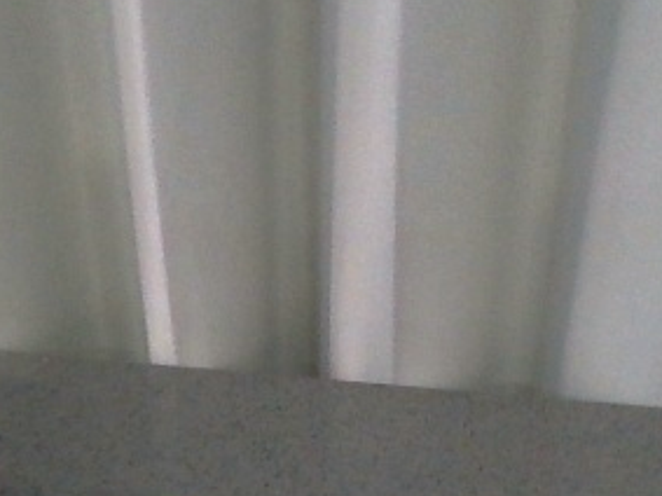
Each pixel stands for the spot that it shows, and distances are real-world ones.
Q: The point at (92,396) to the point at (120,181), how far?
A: 15.2 cm
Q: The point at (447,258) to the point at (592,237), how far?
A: 9.1 cm
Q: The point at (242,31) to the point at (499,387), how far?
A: 31.1 cm
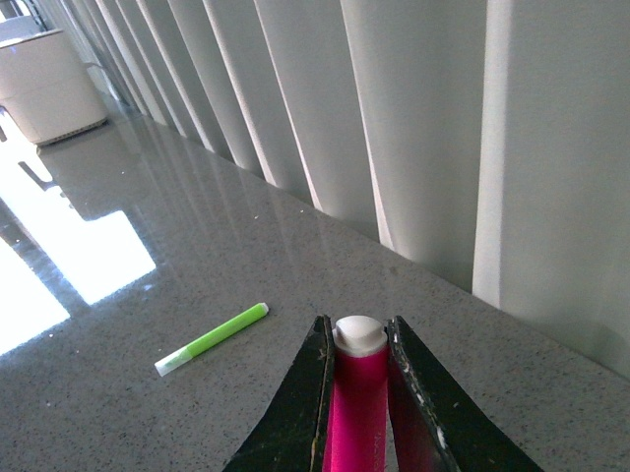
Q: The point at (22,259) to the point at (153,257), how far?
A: 28.9 cm
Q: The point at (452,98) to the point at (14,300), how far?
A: 67.3 cm
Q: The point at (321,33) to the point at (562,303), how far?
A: 37.5 cm
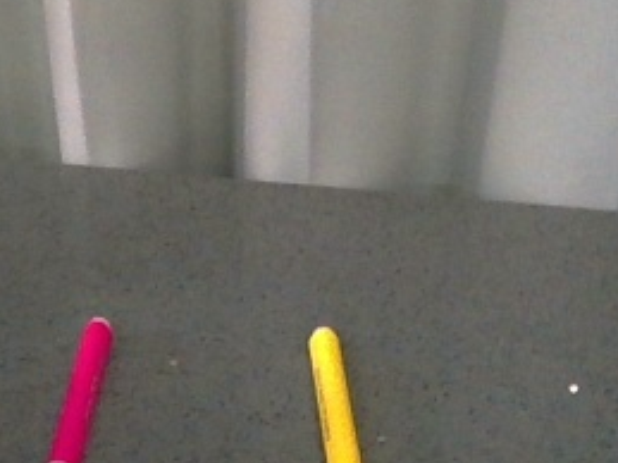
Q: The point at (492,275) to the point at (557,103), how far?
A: 11.8 cm
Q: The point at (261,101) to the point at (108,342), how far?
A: 20.2 cm
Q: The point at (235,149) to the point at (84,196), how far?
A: 11.6 cm
